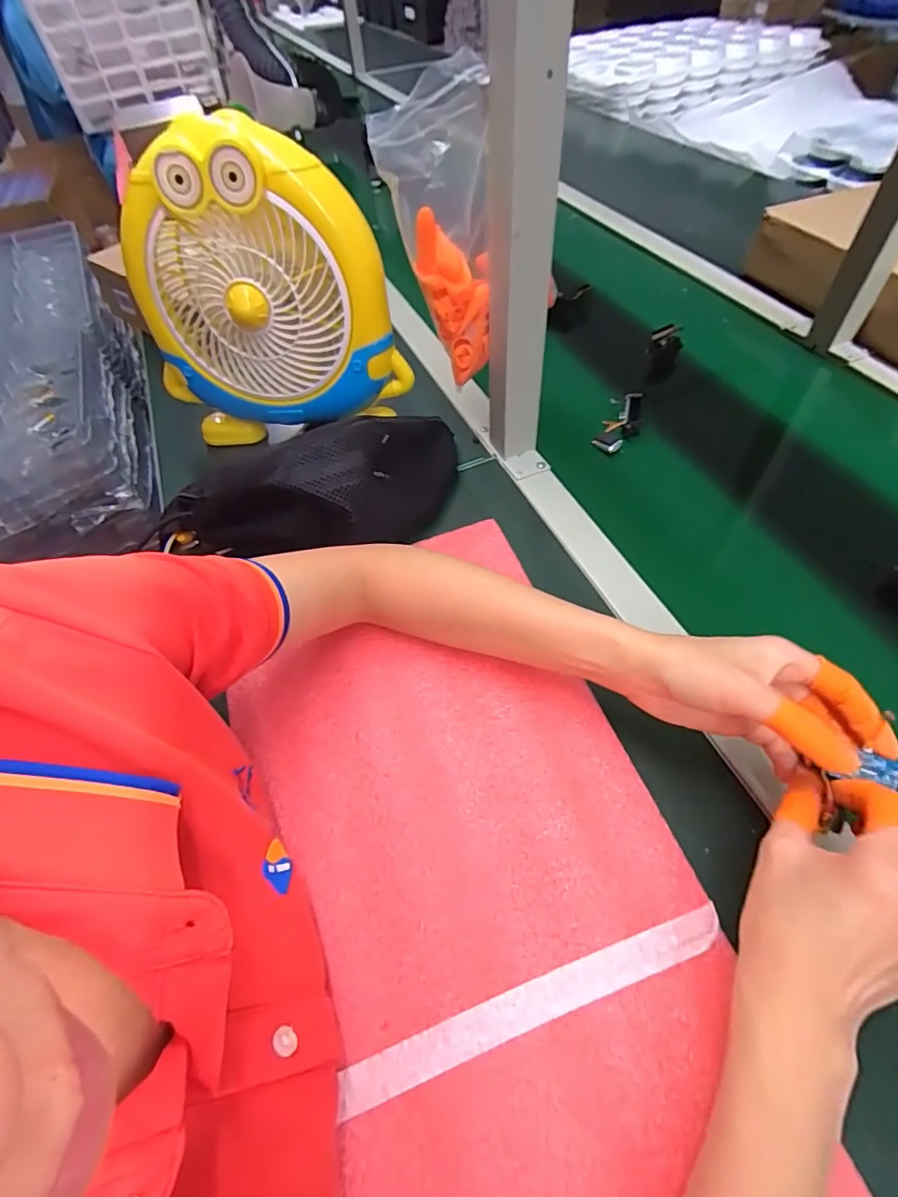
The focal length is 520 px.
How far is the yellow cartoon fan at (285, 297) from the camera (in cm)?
50.8
